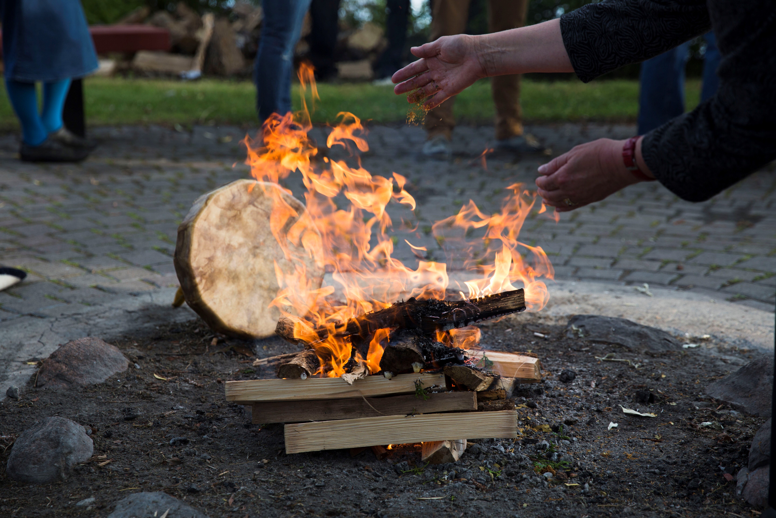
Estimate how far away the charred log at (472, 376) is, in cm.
220.5
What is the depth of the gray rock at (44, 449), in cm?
207.2
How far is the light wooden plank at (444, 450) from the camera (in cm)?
214.8
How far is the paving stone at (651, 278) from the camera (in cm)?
414.1
